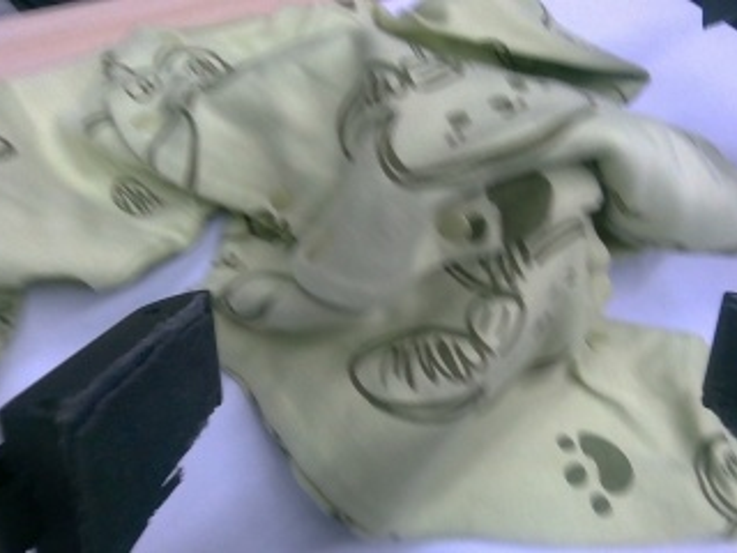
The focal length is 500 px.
Q1. distance camera the garment at (436, 266)
A1. Approximately 0.143 m

Q2. Which one is closer up, the surface at (627, 250) or the surface at (344, 279)?
A2. The surface at (344, 279)

Q3. Is it the surface at (84, 236) or the surface at (268, 445) that's farther from the camera?
A3. The surface at (84, 236)

Q4. i need the depth for the surface at (646, 47)
A4. Approximately 0.352 m

Q5. Tell me the distance between the surface at (84, 236) and the garment at (436, 266).
A5. Approximately 0.135 m

Q6. Does the surface at (148, 114) fall at a range of less than 0.14 m from the camera? Reply YES or NO.
A6. NO

Q7. Distance from the surface at (8, 259) to the surface at (646, 47)?
A7. Approximately 0.406 m

Q8. How much distance separates the camera from the surface at (8, 259)?
A8. Approximately 0.185 m

